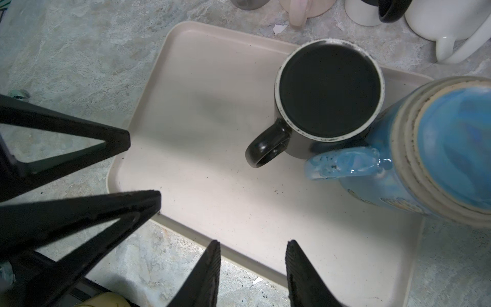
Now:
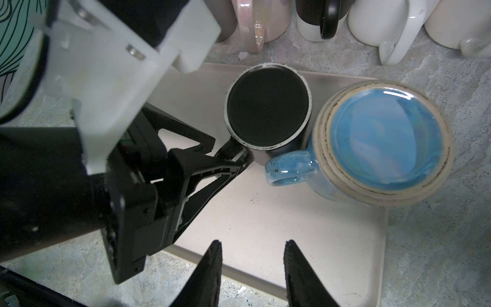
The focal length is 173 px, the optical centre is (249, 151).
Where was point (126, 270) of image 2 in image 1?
moved
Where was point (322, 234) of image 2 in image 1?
[348, 236]
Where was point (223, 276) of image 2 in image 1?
[239, 265]
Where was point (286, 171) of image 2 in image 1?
[345, 169]
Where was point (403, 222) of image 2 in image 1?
[435, 233]
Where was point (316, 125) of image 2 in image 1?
[397, 121]
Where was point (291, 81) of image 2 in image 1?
[362, 65]
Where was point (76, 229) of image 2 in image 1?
moved
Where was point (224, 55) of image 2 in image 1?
[256, 25]
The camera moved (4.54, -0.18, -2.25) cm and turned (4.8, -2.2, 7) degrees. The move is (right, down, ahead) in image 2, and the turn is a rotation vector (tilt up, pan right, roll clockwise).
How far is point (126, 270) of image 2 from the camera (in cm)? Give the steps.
Same point in image 1: it moved, so can't triangulate
Depth by eye: about 9.6 cm
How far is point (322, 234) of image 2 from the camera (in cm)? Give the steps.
Same point in image 1: (348, 236)
Lens distortion: small, but non-square pixels can throw off triangulation
Depth by eye: about 21.0 cm
